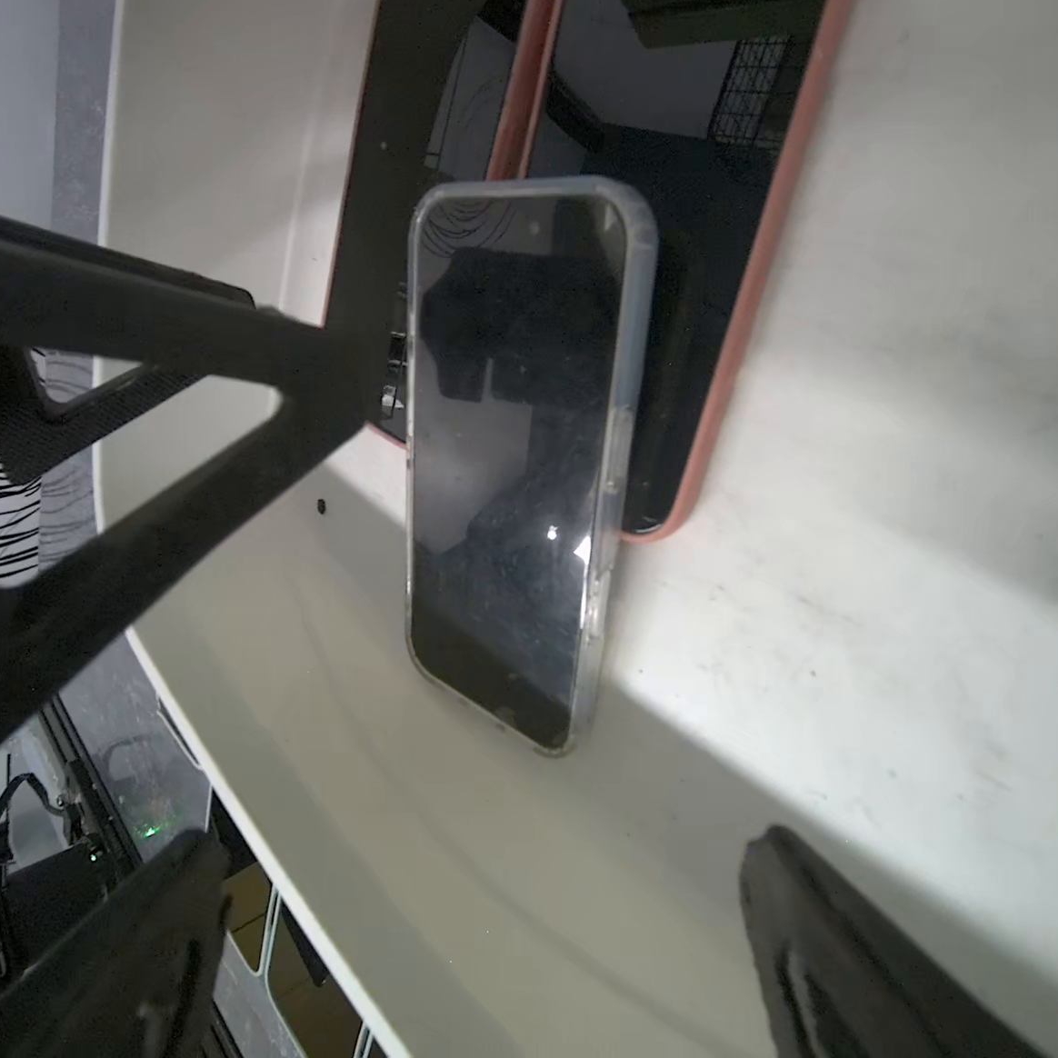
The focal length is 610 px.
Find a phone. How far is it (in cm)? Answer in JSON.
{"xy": [531, 256], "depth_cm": 15.9}
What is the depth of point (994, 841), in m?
0.126
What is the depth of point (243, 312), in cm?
9.5
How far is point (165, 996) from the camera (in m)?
0.080
